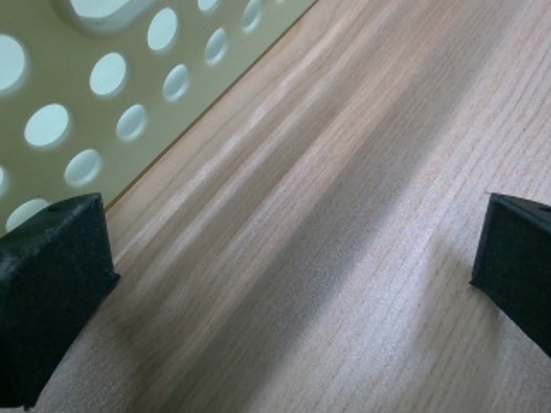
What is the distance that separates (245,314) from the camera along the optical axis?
9.3cm

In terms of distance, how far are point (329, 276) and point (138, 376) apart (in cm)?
5.2

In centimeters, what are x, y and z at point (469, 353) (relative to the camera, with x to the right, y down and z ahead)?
(4.7, 3.5, 9.1)

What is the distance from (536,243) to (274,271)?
56 millimetres

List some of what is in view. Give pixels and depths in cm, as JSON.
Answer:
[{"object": "basket wall", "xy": [0, 110], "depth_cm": 5.8}]

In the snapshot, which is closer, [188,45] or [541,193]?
[188,45]

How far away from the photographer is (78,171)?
7.8 cm

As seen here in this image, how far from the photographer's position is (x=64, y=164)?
74 millimetres

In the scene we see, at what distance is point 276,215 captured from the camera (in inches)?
4.06

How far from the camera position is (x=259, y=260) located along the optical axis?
0.098 metres

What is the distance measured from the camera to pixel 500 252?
7.9cm

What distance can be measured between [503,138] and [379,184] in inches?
1.70

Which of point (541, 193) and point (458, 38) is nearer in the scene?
point (541, 193)

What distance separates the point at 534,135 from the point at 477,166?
23mm

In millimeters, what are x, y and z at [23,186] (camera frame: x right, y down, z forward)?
(-48, -4, 69)

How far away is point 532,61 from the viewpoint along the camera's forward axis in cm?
12.9

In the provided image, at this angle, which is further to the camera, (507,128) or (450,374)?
(507,128)

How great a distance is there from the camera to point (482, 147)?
0.114m
